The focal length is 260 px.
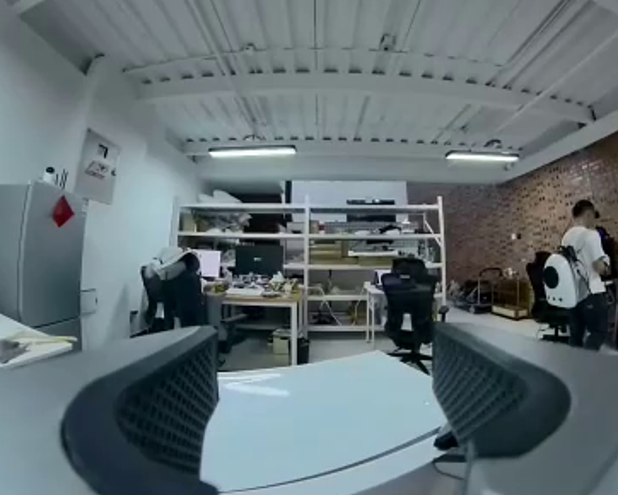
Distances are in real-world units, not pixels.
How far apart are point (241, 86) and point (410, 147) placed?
2844 mm

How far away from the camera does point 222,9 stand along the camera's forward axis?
5.396 feet

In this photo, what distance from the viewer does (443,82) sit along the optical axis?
8.014ft

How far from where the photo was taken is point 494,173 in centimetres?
385.9

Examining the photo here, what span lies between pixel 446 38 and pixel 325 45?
1244 mm

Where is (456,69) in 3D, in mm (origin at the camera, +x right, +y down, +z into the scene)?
(1685, -1978, 2212)

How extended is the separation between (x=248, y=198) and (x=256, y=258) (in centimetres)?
182.6

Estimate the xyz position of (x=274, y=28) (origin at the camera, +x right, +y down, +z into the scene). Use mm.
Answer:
(-362, -2054, 1894)

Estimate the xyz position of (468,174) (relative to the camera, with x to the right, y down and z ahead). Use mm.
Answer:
(2813, -1207, 3925)

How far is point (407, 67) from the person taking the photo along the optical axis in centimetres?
229.4

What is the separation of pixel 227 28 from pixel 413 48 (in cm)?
189.8

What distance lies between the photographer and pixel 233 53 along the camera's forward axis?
218.5 cm

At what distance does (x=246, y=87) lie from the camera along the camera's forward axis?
8.333ft

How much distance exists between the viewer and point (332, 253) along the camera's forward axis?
3.21 metres

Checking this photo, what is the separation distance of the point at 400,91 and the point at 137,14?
2.88 metres

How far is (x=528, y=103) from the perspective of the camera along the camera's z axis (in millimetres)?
2374

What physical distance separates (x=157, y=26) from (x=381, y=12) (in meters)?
2.15

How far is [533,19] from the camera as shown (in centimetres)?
132.7
